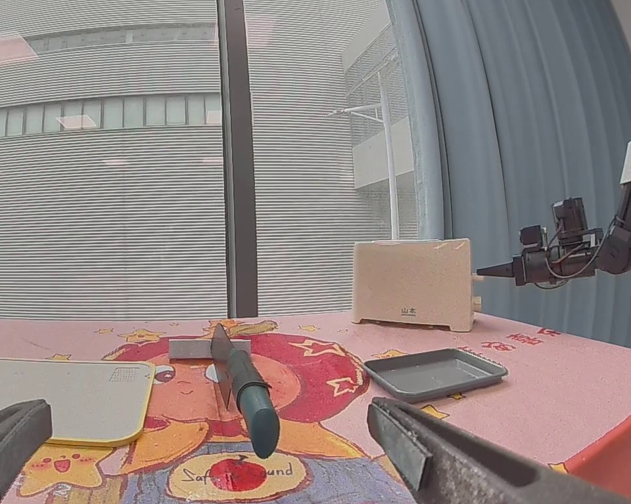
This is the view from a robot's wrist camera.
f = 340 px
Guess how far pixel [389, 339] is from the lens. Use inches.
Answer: About 23.6 in
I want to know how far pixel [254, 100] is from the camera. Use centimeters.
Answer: About 106.7 cm
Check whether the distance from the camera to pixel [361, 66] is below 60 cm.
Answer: No
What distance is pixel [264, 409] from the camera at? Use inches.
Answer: About 8.6 in
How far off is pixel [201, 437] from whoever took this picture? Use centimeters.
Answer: About 27.0 cm
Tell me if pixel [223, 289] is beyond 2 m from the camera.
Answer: No
